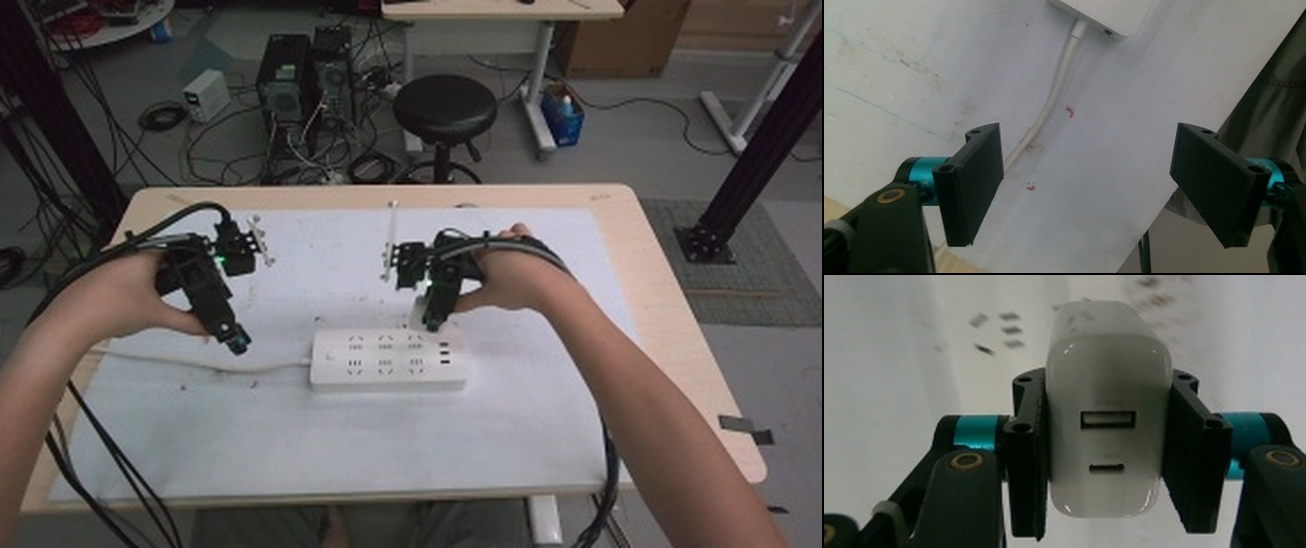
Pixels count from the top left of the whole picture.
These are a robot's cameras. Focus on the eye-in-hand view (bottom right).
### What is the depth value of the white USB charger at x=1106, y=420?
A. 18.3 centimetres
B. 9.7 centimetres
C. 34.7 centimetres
B.

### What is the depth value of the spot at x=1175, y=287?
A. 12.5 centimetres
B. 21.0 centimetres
B.

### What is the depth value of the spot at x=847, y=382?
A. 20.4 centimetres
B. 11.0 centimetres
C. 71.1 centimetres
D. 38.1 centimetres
A.

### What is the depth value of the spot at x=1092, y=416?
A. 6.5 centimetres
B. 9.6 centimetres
B.

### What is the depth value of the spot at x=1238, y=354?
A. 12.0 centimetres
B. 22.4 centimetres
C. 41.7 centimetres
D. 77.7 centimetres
B.

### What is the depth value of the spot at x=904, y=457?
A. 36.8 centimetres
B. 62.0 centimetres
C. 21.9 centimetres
C.

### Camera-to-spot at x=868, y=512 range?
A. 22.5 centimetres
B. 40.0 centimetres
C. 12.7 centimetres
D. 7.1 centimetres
A.

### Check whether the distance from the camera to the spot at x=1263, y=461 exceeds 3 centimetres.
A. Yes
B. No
A.

